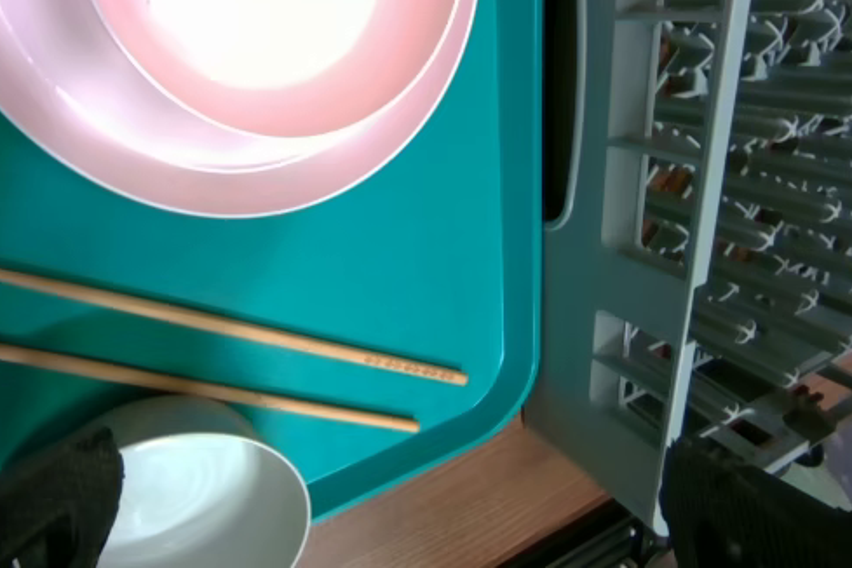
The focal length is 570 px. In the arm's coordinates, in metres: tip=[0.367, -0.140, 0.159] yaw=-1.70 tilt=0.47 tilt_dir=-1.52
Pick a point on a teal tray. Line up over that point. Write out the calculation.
Teal tray: pixel (394, 270)
Spot straight below the gripper: (223, 220)
Error right in the image ≈ 0.084 m
Error up in the image ≈ -0.044 m
Image right, in the arm's axes = (cos(yaw), sin(yaw)) = (cos(-1.70), sin(-1.70)) = (-0.129, -0.992)
Image up, in the arm's axes = (-sin(yaw), cos(yaw)) = (0.992, -0.129)
Move = error right × image right + error up × image up = 0.084 × (-0.129, -0.992) + (-0.044) × (0.992, -0.129) = (-0.054, -0.078) m
Target = tip + move = (0.367, -0.140) + (-0.054, -0.078) = (0.313, -0.218) m
Length of the move = √((-0.054)² + (-0.078)²) = 0.095 m
Already lined up (within 0.02 m)? 0.095 ≥ 0.02, so no
